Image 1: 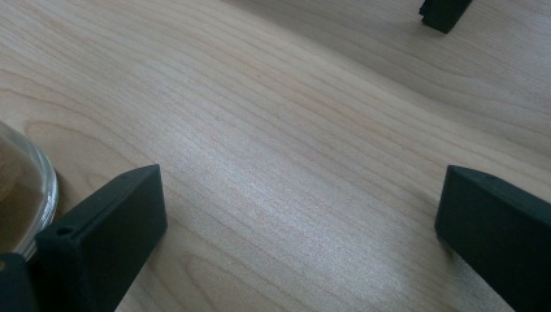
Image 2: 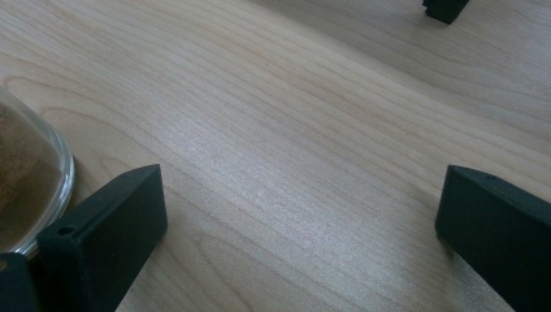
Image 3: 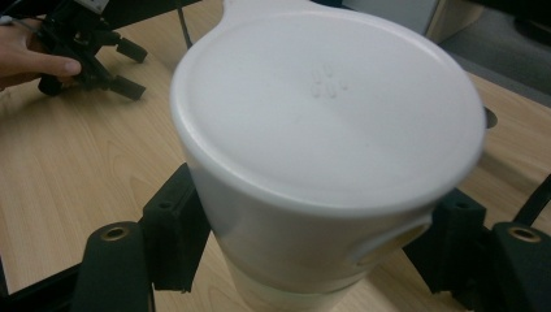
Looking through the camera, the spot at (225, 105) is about 6.0 cm away.
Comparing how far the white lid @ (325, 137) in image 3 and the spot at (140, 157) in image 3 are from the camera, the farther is the spot at (140, 157) in image 3.
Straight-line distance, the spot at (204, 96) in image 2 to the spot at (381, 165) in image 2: 8.2 cm.
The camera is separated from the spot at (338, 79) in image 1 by 13.2 cm.
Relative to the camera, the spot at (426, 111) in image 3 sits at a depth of 6.0 cm.
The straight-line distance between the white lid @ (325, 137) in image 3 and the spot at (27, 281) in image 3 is 30.1 cm.
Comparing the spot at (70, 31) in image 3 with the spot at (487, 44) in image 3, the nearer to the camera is the spot at (70, 31) in image 3.
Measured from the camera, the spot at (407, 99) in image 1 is 12.7 cm away.
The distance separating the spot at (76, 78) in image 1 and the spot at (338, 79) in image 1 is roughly 12.5 cm.
